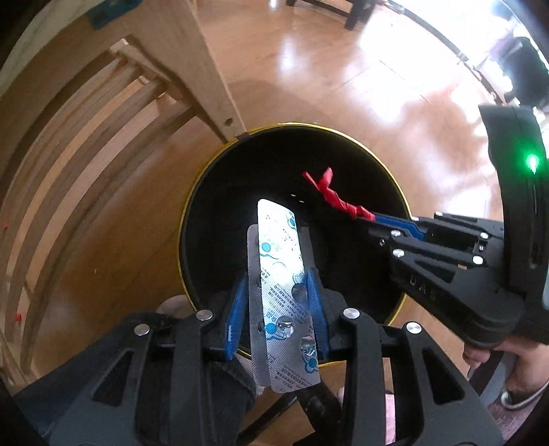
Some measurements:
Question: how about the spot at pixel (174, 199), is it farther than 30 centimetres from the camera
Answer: yes

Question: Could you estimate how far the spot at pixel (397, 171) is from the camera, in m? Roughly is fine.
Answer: 0.50 metres

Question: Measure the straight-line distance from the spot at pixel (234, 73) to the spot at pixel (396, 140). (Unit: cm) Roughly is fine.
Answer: 54 centimetres

